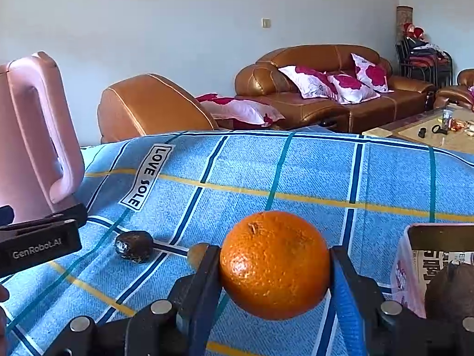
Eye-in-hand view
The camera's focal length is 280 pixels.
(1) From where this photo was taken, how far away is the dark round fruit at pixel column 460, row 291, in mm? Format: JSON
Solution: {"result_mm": 133}
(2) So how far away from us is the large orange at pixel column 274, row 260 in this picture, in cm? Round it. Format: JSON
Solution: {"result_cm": 10}
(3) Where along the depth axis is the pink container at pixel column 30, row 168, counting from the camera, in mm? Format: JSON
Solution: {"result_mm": 231}
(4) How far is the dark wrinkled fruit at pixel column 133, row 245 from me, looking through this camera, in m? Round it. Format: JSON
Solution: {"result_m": 0.22}
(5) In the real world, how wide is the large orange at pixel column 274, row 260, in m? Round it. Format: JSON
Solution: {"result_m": 0.04}
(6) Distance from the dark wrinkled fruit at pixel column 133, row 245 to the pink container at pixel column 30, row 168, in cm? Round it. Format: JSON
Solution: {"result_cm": 16}
